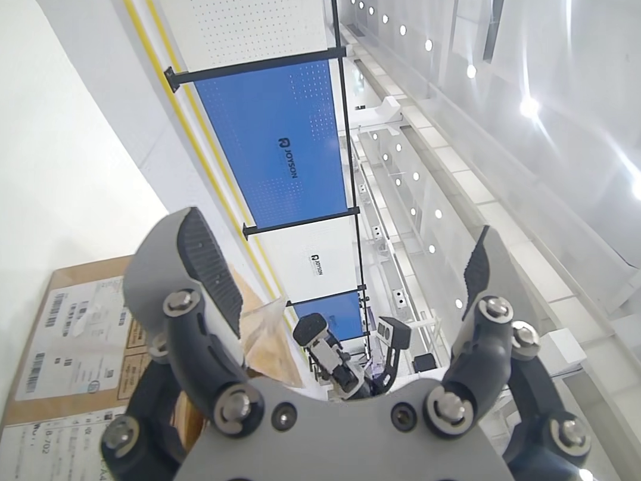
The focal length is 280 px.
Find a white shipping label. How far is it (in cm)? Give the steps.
Pixel: (83, 324)
Edge pixels: (65, 395), (88, 282)
Apparent span = √((88 - 65)² + (395 - 282)²) = 115 px
Real span ≈ 9.7 cm
Distance = focal length · real span / apparent span = 280 · 9.7 / 115 = 23.6 cm
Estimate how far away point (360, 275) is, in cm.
366.8
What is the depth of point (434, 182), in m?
9.54
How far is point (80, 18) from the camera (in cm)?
110.6
